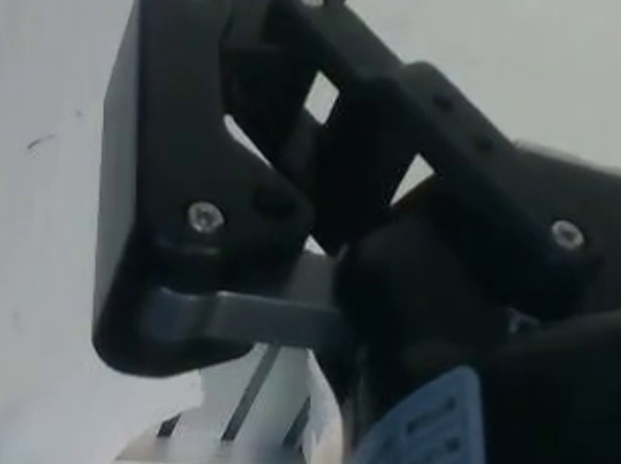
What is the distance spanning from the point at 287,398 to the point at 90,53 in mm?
269

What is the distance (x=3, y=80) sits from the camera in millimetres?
548

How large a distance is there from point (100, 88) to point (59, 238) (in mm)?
102

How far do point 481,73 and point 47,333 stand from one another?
0.278 metres

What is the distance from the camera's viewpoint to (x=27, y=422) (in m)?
0.711

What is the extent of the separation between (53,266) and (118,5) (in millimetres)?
171

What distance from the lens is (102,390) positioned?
0.706 metres

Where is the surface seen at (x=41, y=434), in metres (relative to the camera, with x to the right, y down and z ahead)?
(-0.150, 0.113, 0.712)

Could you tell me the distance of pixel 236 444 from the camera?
0.759m

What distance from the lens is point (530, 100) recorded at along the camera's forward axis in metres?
0.585

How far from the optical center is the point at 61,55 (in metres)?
0.540

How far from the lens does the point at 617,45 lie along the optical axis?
56.6 cm

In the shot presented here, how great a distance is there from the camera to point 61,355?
27.36 inches

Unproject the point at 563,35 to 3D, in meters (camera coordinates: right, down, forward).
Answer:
(0.116, -0.090, 0.557)

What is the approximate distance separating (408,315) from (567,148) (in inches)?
19.61

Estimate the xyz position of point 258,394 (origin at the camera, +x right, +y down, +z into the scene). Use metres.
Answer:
(-0.030, 0.093, 0.722)

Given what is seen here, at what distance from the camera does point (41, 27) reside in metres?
0.528

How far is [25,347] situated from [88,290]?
5.6cm
